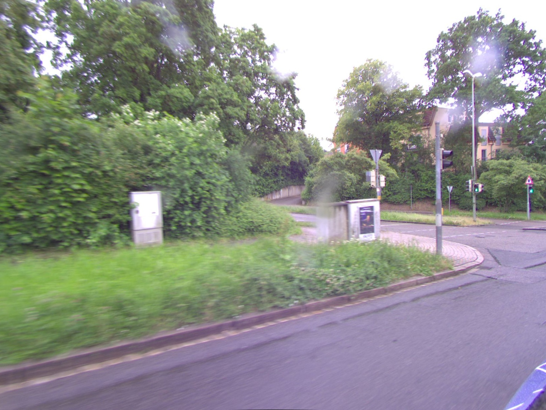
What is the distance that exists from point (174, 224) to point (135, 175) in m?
1.68

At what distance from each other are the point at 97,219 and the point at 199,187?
2.83 metres

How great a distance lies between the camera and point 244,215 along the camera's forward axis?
11.7 m

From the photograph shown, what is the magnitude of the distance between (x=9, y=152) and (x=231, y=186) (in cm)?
645

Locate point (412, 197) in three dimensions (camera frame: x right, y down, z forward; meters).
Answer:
(17.58, -0.96, 42.59)

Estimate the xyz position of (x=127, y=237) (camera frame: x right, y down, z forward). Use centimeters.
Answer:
(-397, 85, 929)

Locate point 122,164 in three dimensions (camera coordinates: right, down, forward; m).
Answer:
(-3.90, -1.01, 8.83)

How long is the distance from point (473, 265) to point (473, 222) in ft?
58.4

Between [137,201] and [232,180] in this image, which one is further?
[232,180]

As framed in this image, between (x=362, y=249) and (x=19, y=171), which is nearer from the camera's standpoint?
(x=362, y=249)

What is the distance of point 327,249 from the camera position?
645 centimetres

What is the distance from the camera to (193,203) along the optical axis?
1050 cm

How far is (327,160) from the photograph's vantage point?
30770 millimetres

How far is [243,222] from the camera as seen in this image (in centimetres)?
1136

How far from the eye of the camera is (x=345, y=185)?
2919 cm

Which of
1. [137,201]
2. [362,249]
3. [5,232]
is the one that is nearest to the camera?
[362,249]

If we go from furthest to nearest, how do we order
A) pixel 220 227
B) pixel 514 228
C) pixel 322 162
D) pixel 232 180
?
pixel 322 162
pixel 514 228
pixel 232 180
pixel 220 227

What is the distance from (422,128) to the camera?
41.0m

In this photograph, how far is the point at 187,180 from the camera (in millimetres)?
9839

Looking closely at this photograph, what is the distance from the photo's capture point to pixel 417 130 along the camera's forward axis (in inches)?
1823

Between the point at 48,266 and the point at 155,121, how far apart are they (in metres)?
6.15

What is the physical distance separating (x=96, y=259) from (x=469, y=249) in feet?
34.8

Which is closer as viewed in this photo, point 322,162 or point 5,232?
point 5,232
